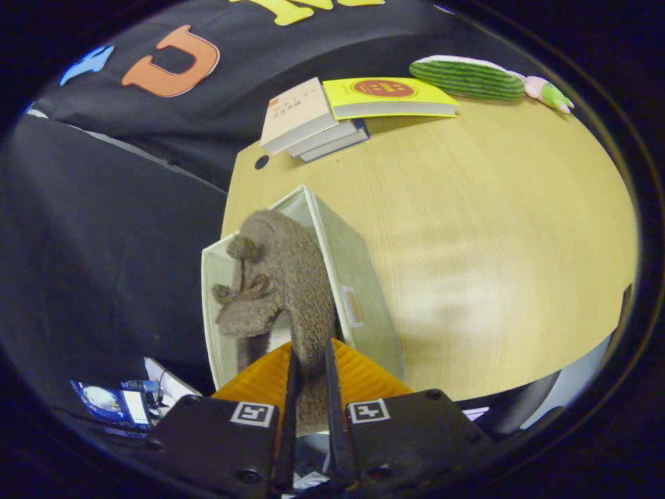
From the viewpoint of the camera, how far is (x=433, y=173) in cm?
35.2

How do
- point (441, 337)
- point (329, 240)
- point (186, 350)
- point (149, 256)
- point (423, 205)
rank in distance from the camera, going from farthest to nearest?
point (186, 350) > point (149, 256) > point (423, 205) > point (441, 337) > point (329, 240)

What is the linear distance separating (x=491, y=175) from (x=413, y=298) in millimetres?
273

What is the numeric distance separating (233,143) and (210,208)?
36.5 centimetres

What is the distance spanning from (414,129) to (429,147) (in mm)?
68

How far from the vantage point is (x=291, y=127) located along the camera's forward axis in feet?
1.263

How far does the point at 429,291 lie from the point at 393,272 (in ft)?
0.224

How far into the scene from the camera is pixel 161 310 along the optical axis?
2.351ft

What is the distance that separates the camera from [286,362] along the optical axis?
0.111 m

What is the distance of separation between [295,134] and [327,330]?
422mm

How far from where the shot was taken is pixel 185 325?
802mm

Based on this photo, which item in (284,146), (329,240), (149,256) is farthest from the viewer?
(149,256)

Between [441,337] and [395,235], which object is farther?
[395,235]

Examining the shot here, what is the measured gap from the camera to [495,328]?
244mm

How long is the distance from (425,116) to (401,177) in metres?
0.197

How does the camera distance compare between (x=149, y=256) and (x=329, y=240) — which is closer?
(x=329, y=240)

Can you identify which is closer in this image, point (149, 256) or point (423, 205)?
point (423, 205)

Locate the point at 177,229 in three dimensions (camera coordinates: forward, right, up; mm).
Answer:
(784, -637, 102)

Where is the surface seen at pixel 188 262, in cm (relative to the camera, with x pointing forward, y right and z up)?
(83.4, -61.3, -5.8)

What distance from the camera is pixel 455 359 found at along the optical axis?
26.0 cm

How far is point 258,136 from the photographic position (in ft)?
2.354

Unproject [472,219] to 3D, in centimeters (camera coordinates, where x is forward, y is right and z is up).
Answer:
(30.3, 21.9, 5.5)

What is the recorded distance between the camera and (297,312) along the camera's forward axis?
0.142 metres
